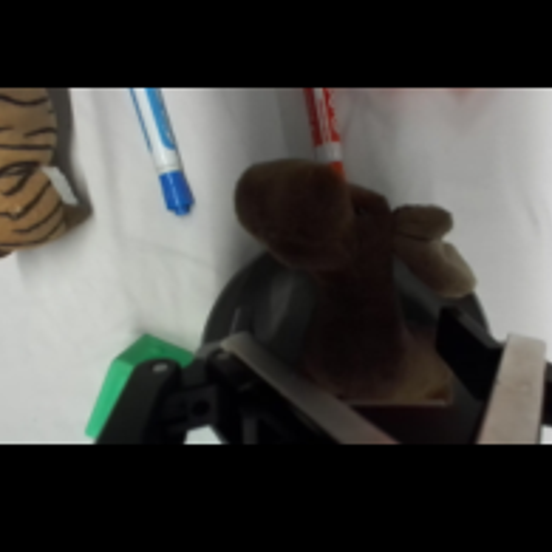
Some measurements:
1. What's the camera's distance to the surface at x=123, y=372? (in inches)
roughly 8.5in
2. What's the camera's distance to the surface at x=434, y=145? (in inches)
roughly 9.3in
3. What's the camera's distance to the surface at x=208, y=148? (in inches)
roughly 9.5in
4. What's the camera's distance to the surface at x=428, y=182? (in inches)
roughly 9.5in
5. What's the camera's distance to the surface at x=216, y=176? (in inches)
roughly 9.6in
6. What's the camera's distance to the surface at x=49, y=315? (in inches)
roughly 10.3in
